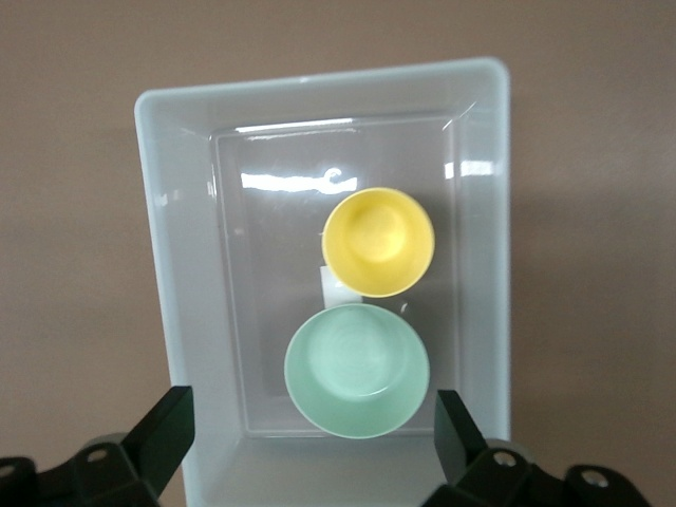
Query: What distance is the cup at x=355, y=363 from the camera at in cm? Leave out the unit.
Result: 39.0
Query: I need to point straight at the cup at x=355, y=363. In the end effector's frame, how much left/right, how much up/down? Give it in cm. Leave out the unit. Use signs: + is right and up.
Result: [+2.3, -5.8]
